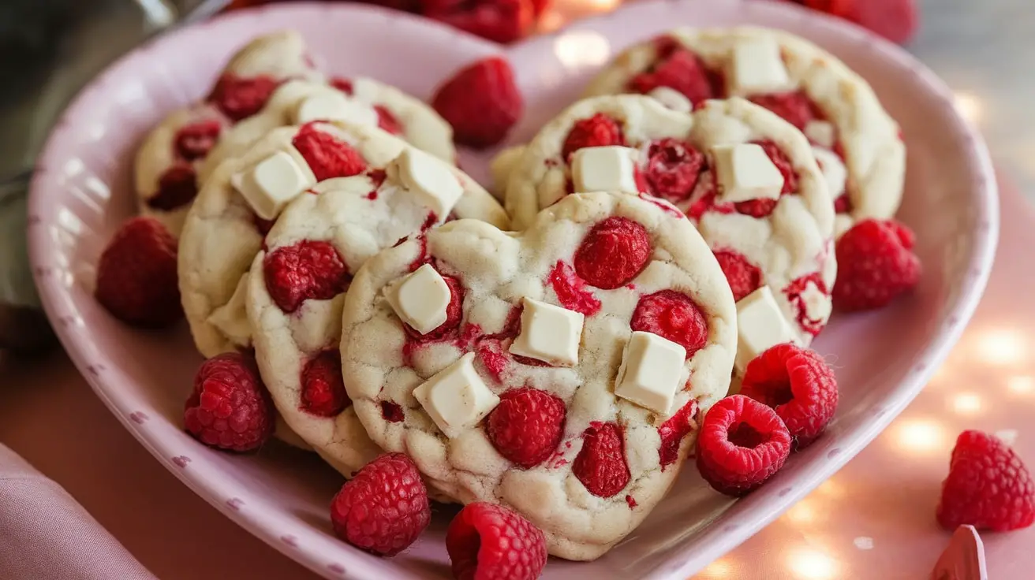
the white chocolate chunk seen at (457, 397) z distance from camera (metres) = 0.294
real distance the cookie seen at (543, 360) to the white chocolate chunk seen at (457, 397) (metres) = 0.020
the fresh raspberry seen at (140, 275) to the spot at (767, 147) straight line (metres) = 0.151
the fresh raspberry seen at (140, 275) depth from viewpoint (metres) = 0.340
